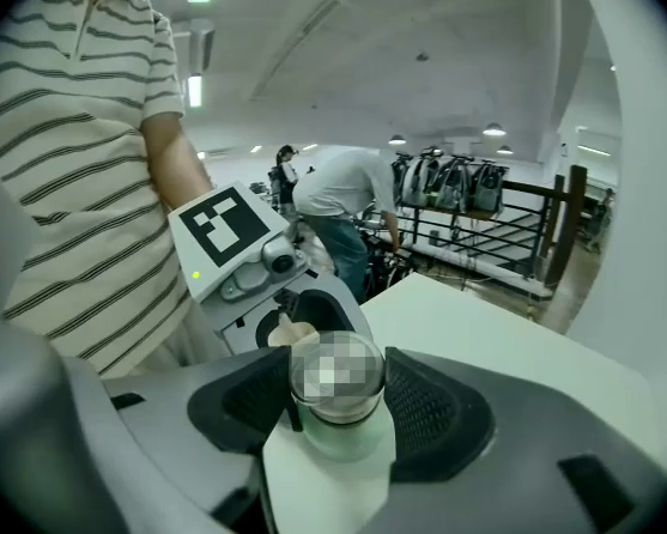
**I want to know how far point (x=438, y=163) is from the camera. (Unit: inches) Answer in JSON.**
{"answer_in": 47.7}

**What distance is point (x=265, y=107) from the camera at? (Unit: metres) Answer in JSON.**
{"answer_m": 3.611}

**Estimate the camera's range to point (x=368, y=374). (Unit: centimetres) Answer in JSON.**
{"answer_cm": 8.7}

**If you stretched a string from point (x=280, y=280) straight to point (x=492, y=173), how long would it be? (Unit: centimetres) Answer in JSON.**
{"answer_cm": 186.2}

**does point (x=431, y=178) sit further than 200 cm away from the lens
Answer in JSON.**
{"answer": false}

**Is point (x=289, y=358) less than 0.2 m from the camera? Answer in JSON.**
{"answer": true}

